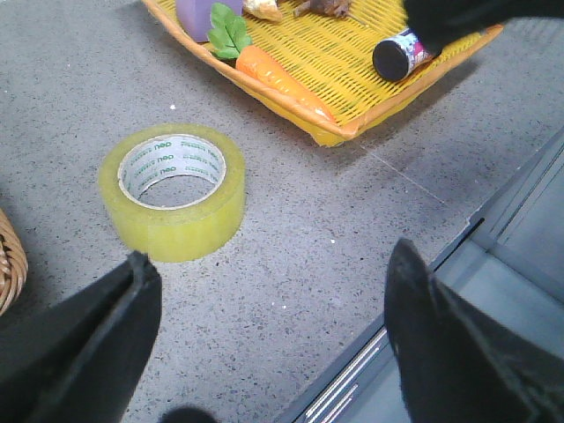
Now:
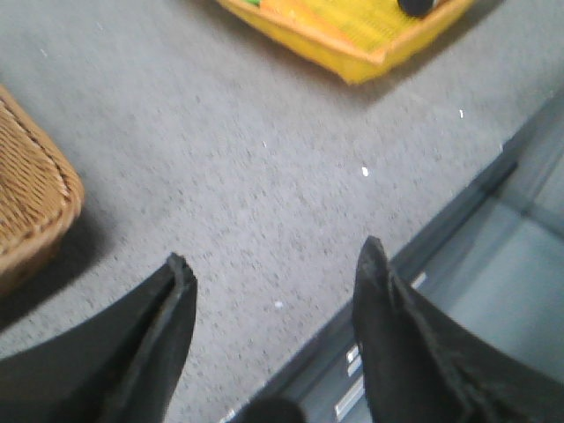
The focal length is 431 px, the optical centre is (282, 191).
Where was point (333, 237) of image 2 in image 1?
[296, 314]
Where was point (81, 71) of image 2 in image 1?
[44, 114]
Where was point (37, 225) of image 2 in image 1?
out of view
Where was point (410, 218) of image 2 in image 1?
[375, 295]
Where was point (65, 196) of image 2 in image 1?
[5, 274]
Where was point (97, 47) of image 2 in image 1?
[64, 89]
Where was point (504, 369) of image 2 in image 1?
on the gripper
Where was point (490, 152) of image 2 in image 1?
[457, 226]
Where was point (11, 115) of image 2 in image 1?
out of view
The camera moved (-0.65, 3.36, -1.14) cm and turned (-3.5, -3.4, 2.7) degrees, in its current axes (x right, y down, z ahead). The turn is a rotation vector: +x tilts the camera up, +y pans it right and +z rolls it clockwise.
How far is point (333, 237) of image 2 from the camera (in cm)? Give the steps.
Same point in image 1: (296, 314)
Lens distortion: small
With the camera's turn undone = (296, 314) rotated by (3.5, 3.4, -2.7) degrees = (326, 285)
Shift in y = 285 - 237 = 48 px
Pixels from centre = 285 - 191 = 94 px
Depth = (focal length × move down - pixels from centre × move ahead) / shift = (431 × 3.36 - 94 × (-1.14)) / 48 = (1448.16 - (-107.16)) / 48 = 1555.32 / 48 = 32.4 cm
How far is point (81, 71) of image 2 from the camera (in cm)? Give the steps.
Same point in image 1: (44, 114)
Lens distortion: small
With the camera's turn undone = (44, 114) rotated by (3.5, 3.4, -2.7) degrees = (70, 100)
Shift in y = 100 - 71 = 29 px
Pixels from centre = 100 - 191 = -91 px
Depth = (focal length × move down - pixels from centre × move ahead) / shift = (431 × 3.36 - (-91) × (-1.14)) / 29 = (1448.16 - 103.74) / 29 = 1344.42 / 29 = 46.4 cm
